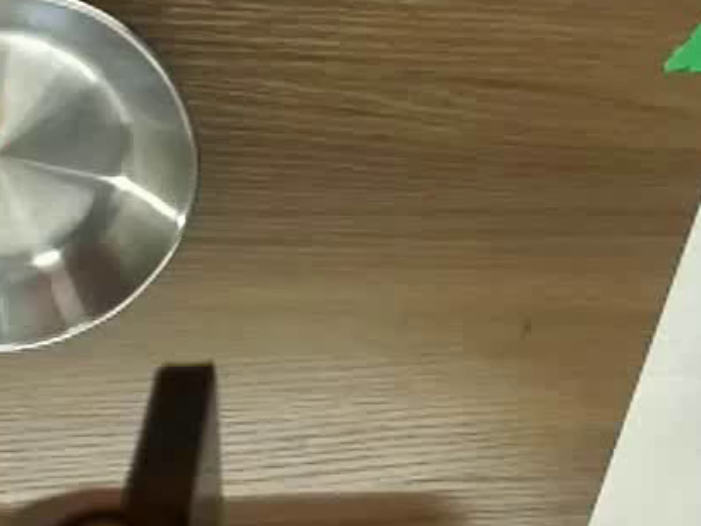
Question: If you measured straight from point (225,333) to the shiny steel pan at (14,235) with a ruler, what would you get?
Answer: ~3.7 inches

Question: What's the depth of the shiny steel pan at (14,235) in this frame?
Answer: Roughly 17.7 inches.

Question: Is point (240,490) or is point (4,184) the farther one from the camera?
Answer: Point (240,490) lies farther out.

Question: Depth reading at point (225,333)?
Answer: Maybe 19.7 inches.

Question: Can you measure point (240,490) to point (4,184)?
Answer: About 7.1 inches, straight-line.

